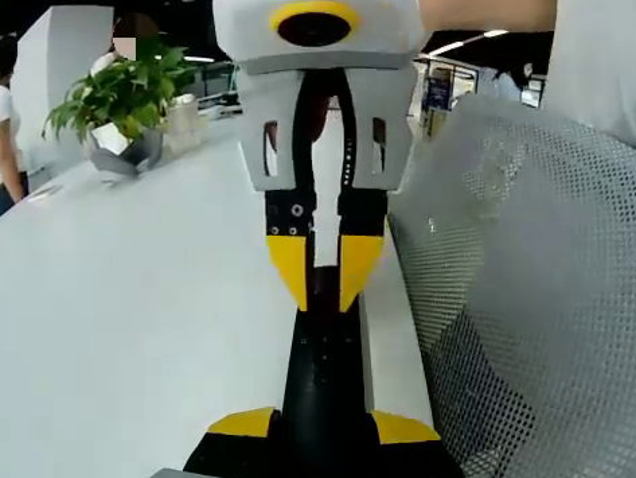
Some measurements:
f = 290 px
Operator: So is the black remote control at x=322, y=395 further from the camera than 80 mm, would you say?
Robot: yes
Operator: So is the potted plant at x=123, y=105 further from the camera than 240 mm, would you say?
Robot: yes
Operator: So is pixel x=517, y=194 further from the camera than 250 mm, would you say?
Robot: no
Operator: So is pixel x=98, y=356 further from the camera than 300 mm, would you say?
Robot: no
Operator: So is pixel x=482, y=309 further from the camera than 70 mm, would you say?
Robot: yes
